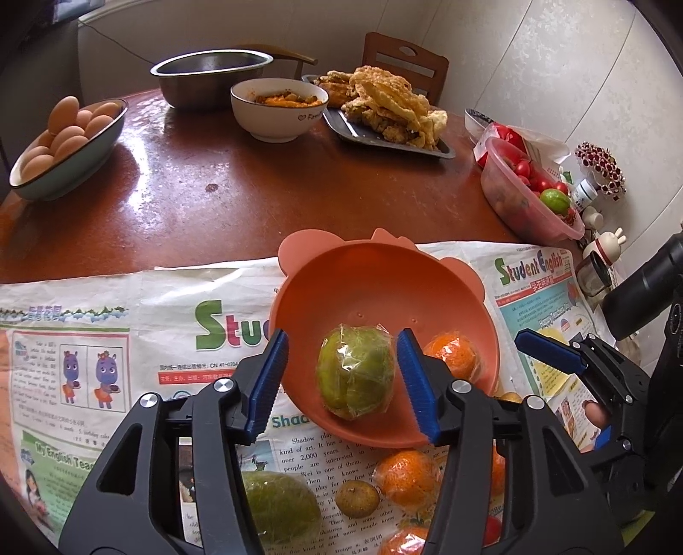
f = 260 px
* **more distant: the spot at pixel (404,262) or the spot at pixel (434,170):** The spot at pixel (434,170).
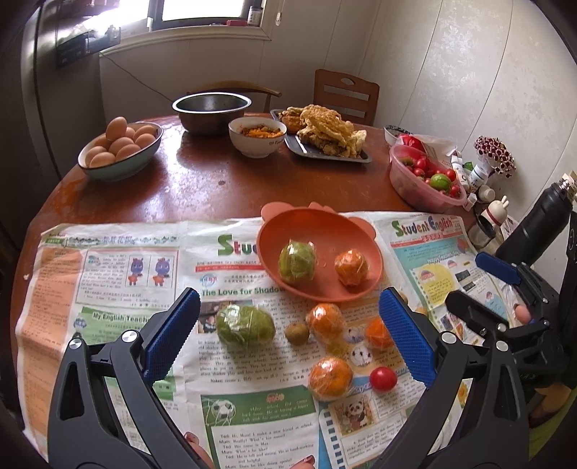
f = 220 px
* **more distant: the spot at pixel (147,241) or the spot at pixel (155,163):** The spot at pixel (155,163).
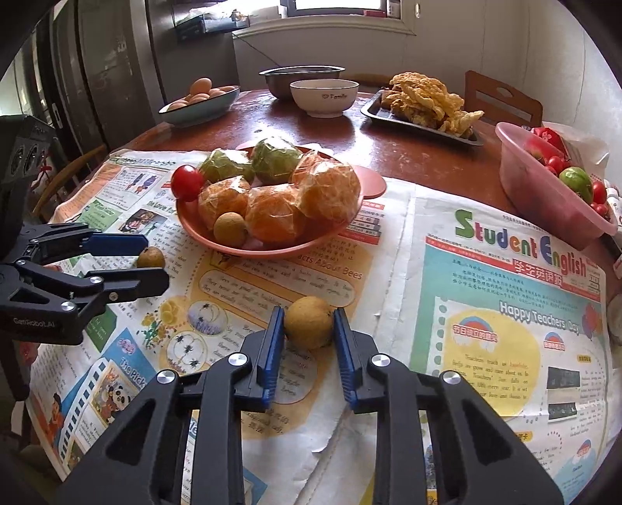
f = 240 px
* **more distant: the spot at pixel (462,335) or the spot at pixel (384,422):** The spot at pixel (462,335).
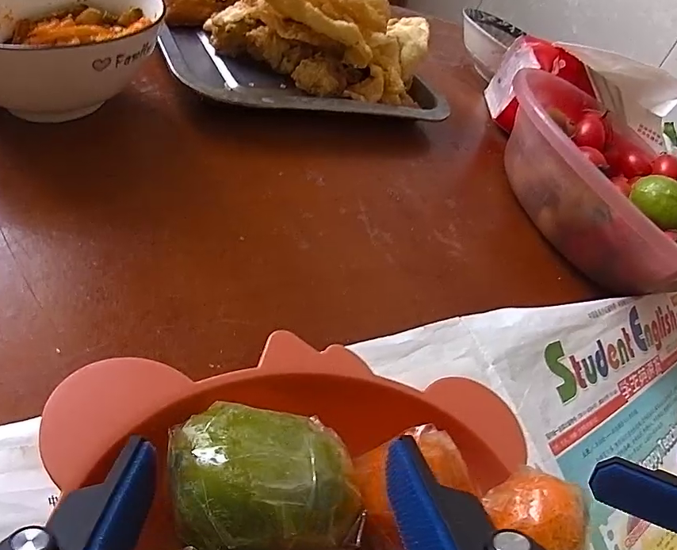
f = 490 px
* **more distant: the spot at pixel (139,174) or the spot at pixel (196,498):** The spot at pixel (139,174).
